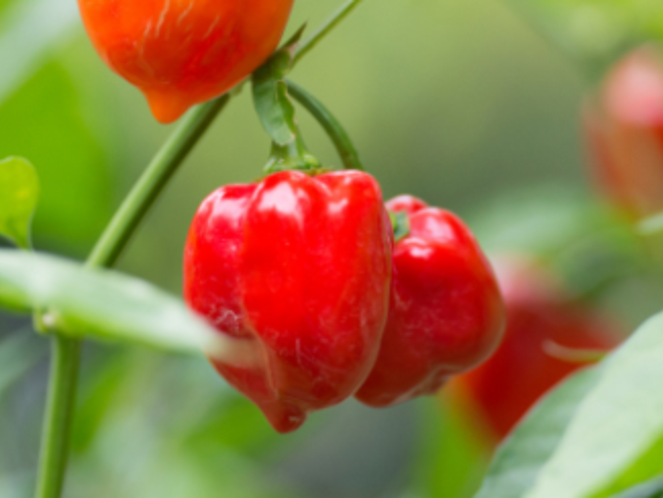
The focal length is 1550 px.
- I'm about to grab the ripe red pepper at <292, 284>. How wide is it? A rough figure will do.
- approximately 3 cm
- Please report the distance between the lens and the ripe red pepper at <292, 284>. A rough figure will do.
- approximately 24 cm
